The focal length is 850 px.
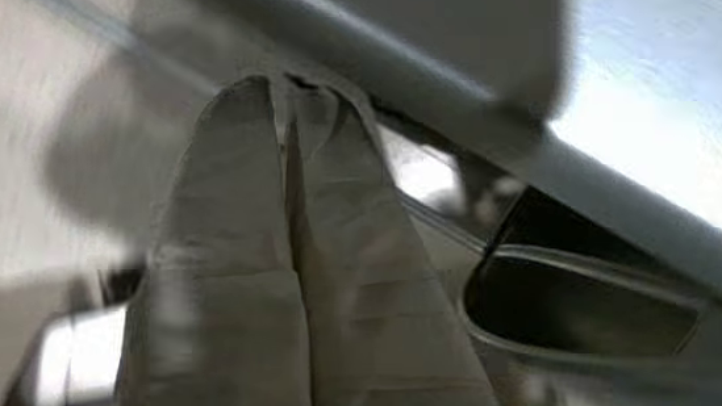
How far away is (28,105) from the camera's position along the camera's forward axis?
363 millimetres

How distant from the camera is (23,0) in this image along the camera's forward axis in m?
0.361

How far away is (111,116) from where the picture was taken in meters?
0.364

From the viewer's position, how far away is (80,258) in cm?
36.5
